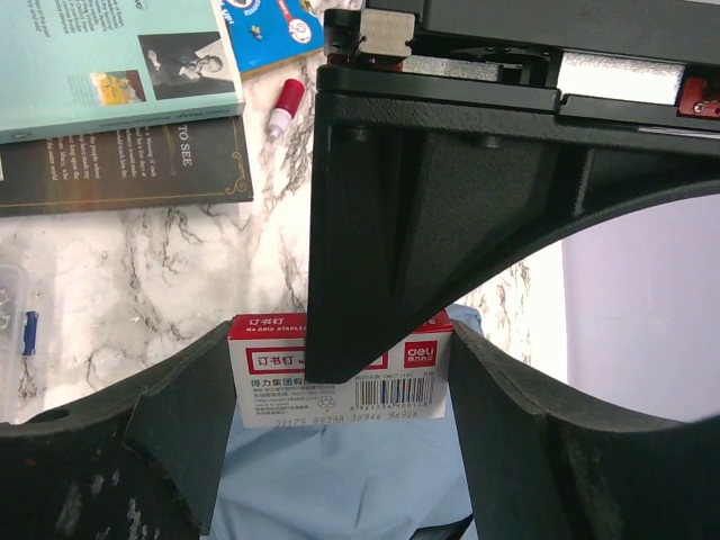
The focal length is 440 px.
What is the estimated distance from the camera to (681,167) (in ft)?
0.326

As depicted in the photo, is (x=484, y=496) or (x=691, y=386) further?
(x=691, y=386)

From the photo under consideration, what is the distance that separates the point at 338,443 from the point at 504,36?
0.314m

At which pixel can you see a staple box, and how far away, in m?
(383, 398), 0.141 m

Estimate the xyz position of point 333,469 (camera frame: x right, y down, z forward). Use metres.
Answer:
(-0.023, 0.149, 0.332)

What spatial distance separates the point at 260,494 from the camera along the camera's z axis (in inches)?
11.89

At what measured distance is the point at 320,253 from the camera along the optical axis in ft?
0.359

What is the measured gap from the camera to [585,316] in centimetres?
60.0

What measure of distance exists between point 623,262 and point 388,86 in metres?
0.583

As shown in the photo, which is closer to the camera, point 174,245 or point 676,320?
point 174,245

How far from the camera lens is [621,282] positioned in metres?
0.563

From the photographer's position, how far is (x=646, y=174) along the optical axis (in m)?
0.101

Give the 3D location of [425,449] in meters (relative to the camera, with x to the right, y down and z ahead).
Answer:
(0.049, 0.140, 0.349)

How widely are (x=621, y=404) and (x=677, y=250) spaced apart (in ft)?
0.660

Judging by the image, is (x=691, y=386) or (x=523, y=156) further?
(x=691, y=386)

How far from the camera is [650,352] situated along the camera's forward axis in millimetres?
527

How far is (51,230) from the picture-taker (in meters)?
0.304

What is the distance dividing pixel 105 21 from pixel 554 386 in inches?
13.64
